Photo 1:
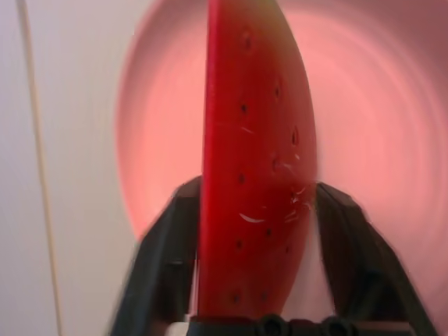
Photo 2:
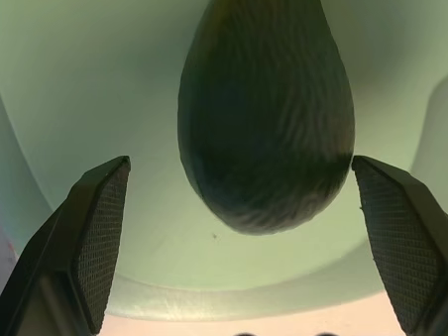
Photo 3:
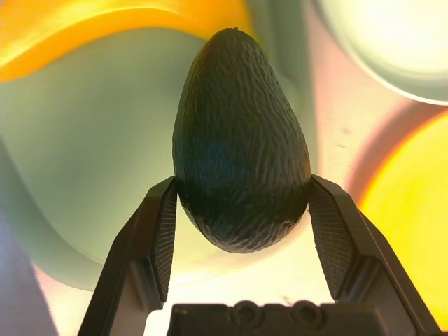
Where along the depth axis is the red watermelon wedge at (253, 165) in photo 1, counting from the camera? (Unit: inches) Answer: 3.4 inches
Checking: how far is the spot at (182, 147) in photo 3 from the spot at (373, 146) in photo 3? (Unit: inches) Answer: 5.5 inches
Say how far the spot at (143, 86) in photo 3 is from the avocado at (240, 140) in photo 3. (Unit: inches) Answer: 3.8 inches
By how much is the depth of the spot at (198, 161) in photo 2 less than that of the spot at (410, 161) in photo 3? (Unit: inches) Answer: 3.0 inches
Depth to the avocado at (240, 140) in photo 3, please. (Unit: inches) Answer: 4.0 inches
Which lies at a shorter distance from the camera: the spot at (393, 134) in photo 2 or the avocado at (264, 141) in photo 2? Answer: the avocado at (264, 141) in photo 2
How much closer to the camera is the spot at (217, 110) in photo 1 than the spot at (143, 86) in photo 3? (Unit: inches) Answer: 3.8 inches
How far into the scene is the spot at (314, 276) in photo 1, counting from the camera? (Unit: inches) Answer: 5.7 inches
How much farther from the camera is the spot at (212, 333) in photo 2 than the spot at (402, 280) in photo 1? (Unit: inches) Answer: 4.7 inches
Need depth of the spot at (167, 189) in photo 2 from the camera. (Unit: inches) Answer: 6.7 inches
